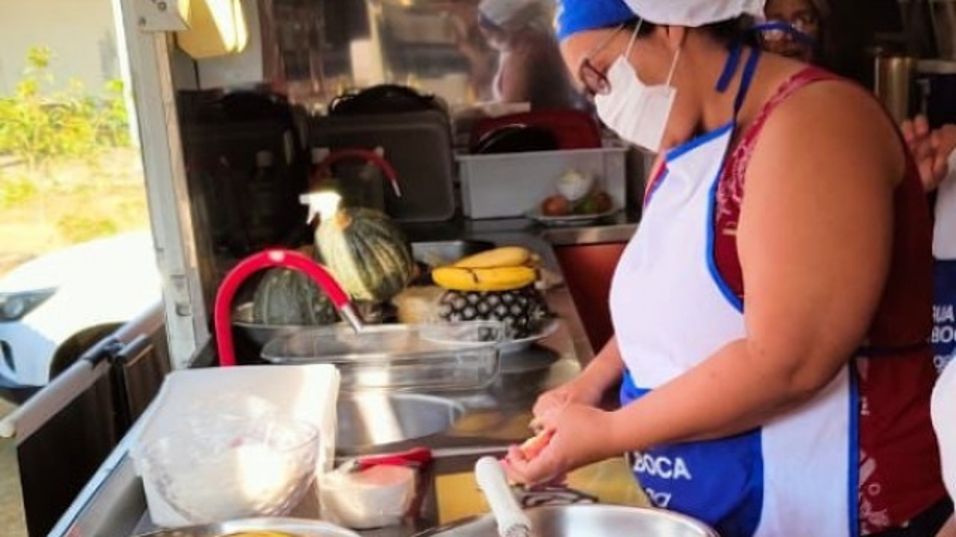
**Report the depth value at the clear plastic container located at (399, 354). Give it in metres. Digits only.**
2.28

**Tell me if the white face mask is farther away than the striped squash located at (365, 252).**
no

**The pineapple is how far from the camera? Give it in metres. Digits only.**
2.35

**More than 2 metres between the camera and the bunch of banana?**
yes

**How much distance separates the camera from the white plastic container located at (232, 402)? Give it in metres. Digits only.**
1.89

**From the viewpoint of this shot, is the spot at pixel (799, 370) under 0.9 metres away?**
no

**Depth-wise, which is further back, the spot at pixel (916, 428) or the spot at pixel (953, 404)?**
spot at pixel (916, 428)

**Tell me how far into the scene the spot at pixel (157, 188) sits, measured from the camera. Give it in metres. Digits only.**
2.30

